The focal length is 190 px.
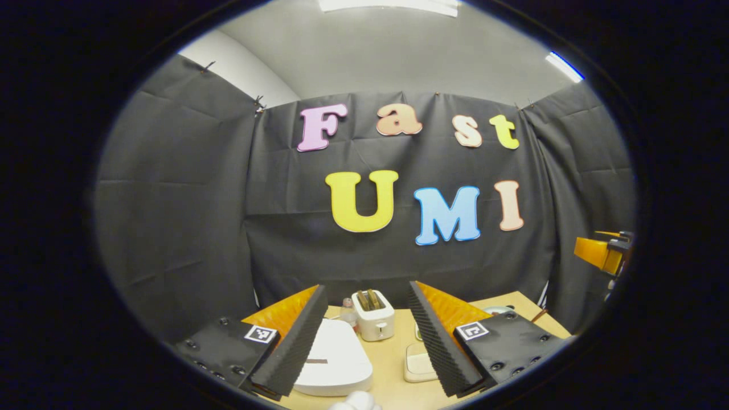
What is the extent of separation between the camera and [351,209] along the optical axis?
915 mm

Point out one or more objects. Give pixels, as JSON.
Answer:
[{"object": "rice cooker", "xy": [335, 365]}, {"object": "table", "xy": [388, 365]}]

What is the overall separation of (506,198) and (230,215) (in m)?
1.597

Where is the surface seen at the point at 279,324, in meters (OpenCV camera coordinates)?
(-0.054, 0.085, 0.083)

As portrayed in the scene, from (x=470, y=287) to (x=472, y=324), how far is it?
104.8 cm

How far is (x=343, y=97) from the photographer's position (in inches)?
40.22

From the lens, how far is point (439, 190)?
2.909 ft

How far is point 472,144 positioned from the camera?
882 mm

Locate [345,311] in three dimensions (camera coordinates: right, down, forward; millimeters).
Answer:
(-76, 465, 602)

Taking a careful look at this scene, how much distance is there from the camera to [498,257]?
2.669 feet

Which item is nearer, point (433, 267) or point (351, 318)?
point (351, 318)

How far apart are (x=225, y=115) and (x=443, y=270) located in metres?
1.676

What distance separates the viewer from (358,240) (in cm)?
90.8

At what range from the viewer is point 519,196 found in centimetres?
81.1

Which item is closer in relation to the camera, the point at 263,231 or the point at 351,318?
the point at 351,318

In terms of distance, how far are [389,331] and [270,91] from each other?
11.116 feet

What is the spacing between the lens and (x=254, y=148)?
101.5 cm

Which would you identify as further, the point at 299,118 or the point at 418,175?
the point at 299,118
